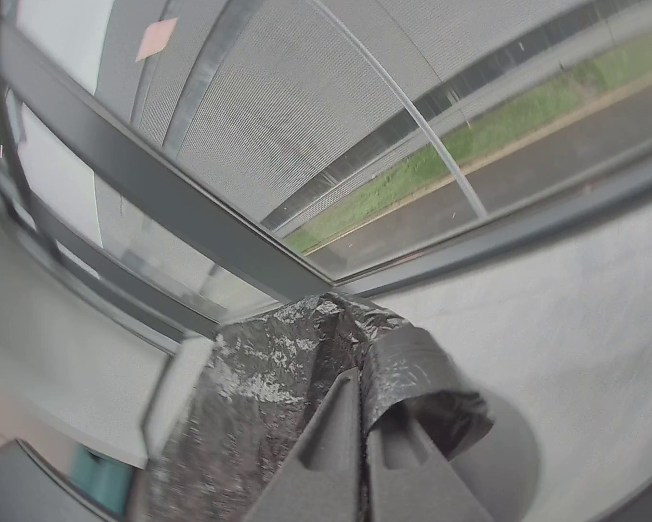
depth at the surface at (506,53)	10.3 inches
closer one (the surface at (525,310), the surface at (453,208))	The surface at (525,310)
relative depth the surface at (429,248) wrt the surface at (502,320)	8.0 inches
line length the surface at (520,35) to the surface at (502,320)	22.0 inches
the surface at (356,251) z distance from camera	29.7 inches
camera-to-surface at (520,35) distance	9.1 inches
